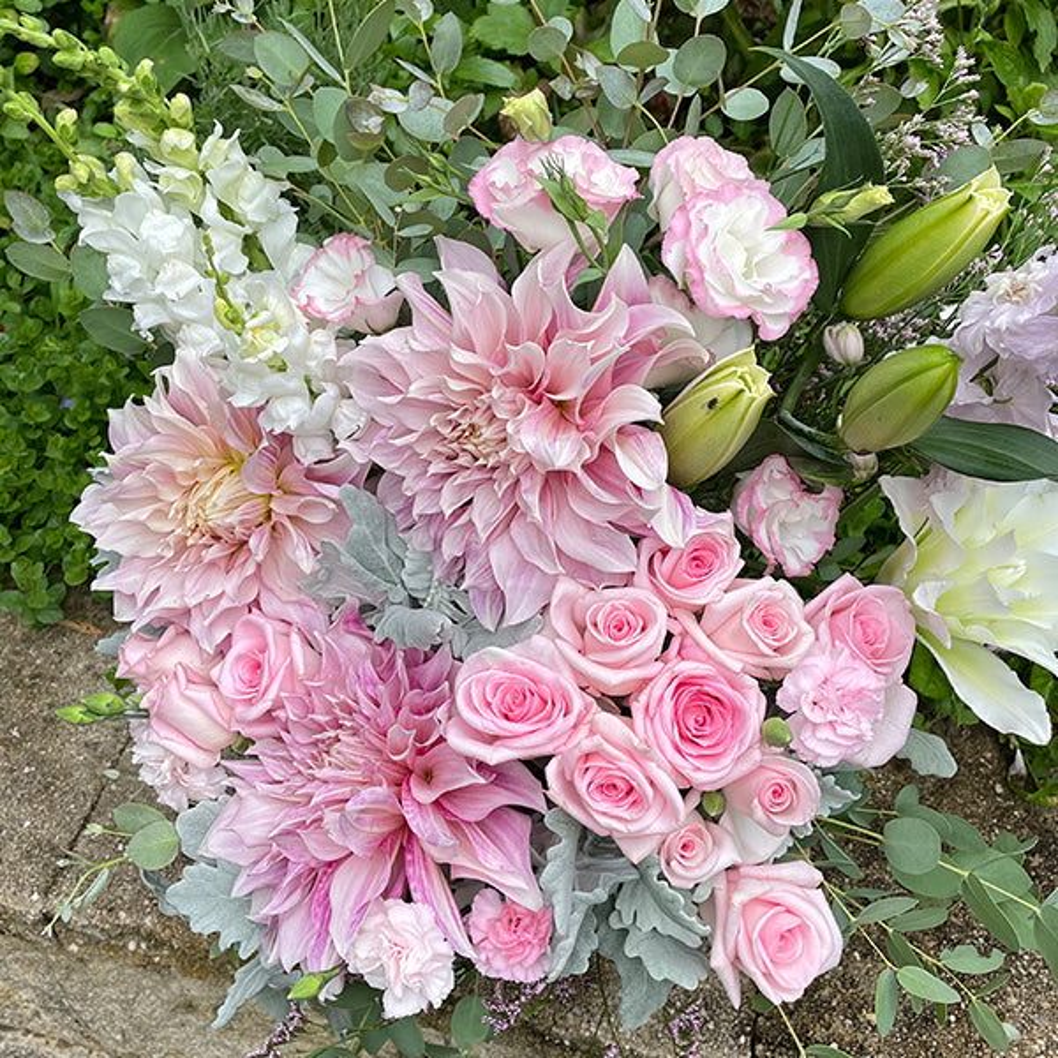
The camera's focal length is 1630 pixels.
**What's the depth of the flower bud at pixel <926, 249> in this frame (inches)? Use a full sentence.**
The distance between the lens and the flower bud at pixel <926, 249> is 29.1 in.

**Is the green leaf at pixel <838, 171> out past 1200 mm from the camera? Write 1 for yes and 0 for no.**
0

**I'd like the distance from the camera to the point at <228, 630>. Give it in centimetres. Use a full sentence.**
The camera sees the point at <228, 630> at a depth of 84.6 cm.

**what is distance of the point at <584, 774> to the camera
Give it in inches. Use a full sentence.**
The point at <584, 774> appears at a camera distance of 29.4 in.

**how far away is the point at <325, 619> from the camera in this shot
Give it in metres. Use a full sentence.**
The camera sees the point at <325, 619> at a depth of 0.842 m.

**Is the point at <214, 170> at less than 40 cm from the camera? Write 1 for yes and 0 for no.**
0

